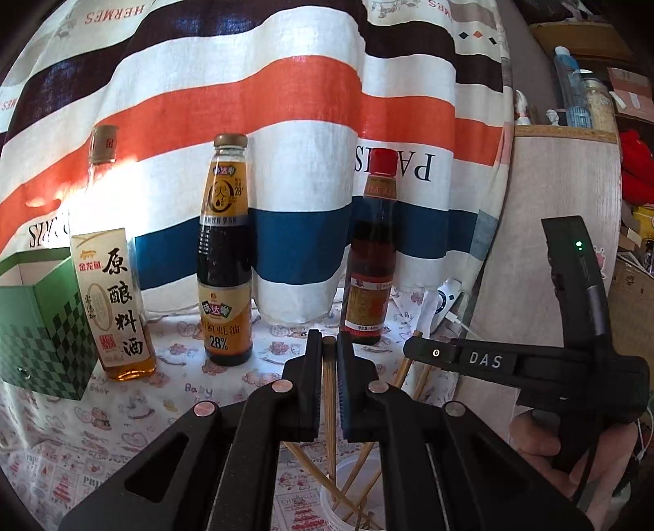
Q: How far away does the spot at (505, 263) sit from the point where this was shot (cm)? Number only.
A: 28.2
Q: How far away does the spot at (265, 442) sit from the point where this was shot (cm)? Number only.
A: 5.2
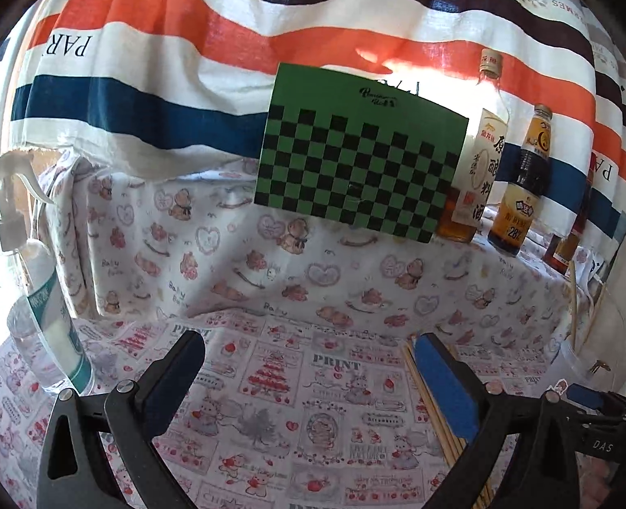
Q: How far away does the spot at (308, 79) sit from the point where this was shot (cm)? Number only.
A: 16.6
Q: How far away does the spot at (189, 181) sit from the point where this was shot (cm)? Number only.
A: 24.5
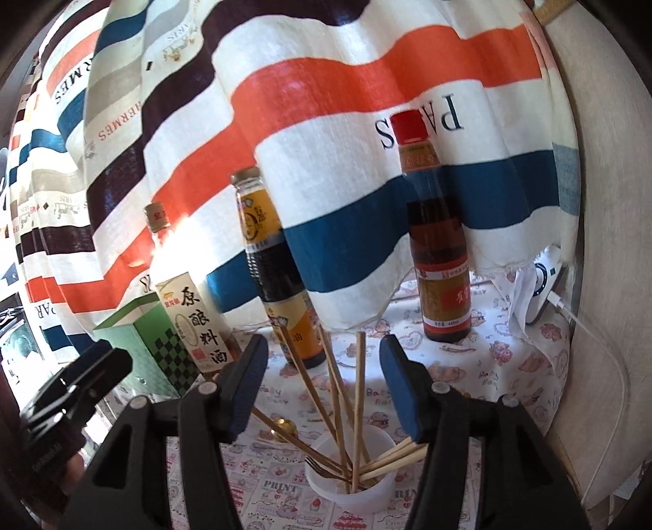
Q: How far away does the gold fork at (320, 467) sit from the point where this was shot (cm)? Number only.
A: 20.4
Q: How far away does the spot at (223, 274) sit from the point where this was shot (cm)? Number only.
A: 31.0
